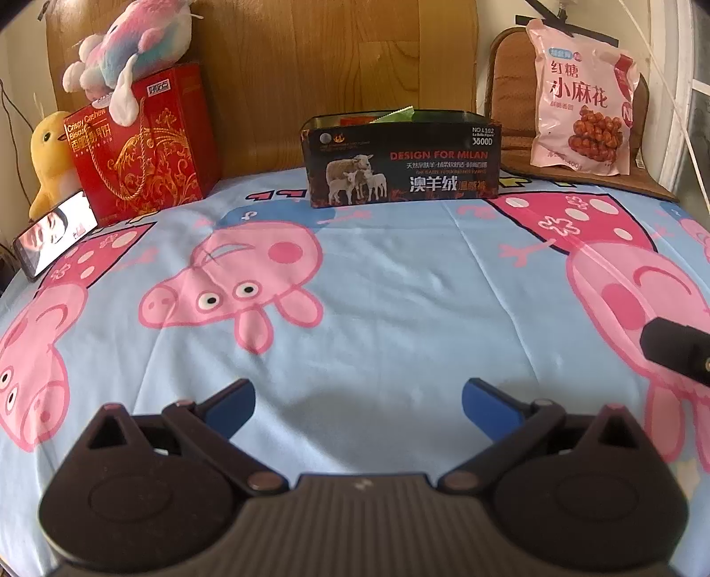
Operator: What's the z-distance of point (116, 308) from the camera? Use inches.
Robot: 9.1 in.
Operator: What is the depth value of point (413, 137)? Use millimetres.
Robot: 285 mm.
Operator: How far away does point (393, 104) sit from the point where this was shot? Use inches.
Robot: 17.3 in.
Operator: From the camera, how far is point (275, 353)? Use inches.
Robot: 7.4 in.
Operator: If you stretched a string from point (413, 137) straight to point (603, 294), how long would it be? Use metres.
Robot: 0.219 m.
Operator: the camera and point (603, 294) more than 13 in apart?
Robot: Nope.
